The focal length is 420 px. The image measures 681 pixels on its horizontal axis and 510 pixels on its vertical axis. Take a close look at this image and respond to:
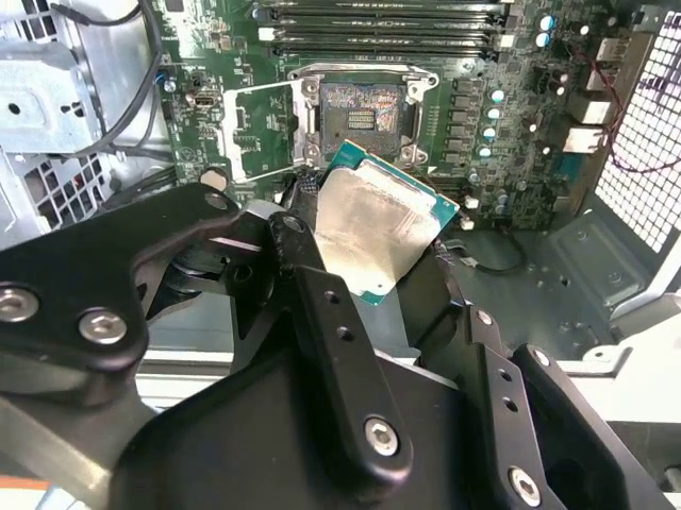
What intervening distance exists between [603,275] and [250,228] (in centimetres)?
23.0

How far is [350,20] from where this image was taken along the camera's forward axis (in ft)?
0.87

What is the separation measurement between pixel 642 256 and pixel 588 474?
8.04 inches

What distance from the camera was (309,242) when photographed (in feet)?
0.36

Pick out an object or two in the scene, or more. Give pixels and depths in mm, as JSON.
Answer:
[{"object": "cpu cover", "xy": [260, 129], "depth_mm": 310}]

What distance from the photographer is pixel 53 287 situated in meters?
0.06

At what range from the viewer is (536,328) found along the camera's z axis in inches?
10.37

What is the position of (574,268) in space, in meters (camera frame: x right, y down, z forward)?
(0.154, 0.010, 0.274)

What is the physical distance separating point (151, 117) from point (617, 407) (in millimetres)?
370

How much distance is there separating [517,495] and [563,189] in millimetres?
304

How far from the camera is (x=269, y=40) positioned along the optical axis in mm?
263

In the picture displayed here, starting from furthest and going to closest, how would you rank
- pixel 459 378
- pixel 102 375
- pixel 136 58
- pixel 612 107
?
pixel 136 58 → pixel 612 107 → pixel 459 378 → pixel 102 375

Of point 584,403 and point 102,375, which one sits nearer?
point 102,375

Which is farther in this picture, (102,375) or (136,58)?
(136,58)

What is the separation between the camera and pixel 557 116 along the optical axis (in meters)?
0.30

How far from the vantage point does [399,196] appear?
0.451ft

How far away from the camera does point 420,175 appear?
1.073ft

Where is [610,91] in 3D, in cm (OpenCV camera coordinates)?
(17.6, -10.4, 27.0)
